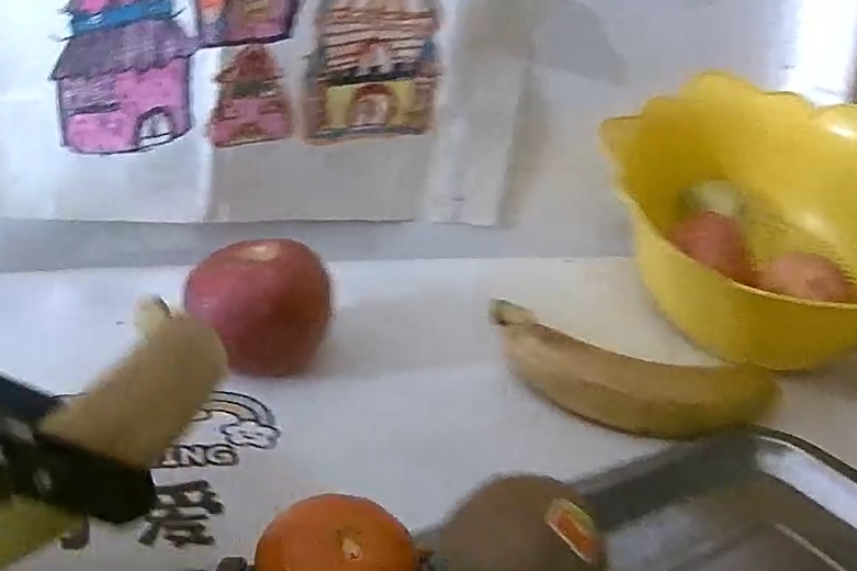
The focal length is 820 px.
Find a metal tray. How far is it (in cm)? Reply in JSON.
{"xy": [751, 529], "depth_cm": 30.9}
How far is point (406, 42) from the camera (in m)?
0.444
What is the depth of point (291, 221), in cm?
47.7
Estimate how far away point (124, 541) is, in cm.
28.4
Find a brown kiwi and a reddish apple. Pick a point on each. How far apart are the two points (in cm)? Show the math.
Brown kiwi: pixel (519, 539), depth ~ 23.5 cm
Reddish apple: pixel (262, 297), depth ~ 35.9 cm
Gap across the image ~ 12.0 cm
Depth gap = 35.9 - 23.5 = 12.4 cm
Straight-line distance = sqrt(gap across the image**2 + depth gap**2) = sqrt(12.0**2 + 12.4**2) = 17.3 cm
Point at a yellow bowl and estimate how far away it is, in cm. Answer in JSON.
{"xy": [823, 178], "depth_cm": 46.6}
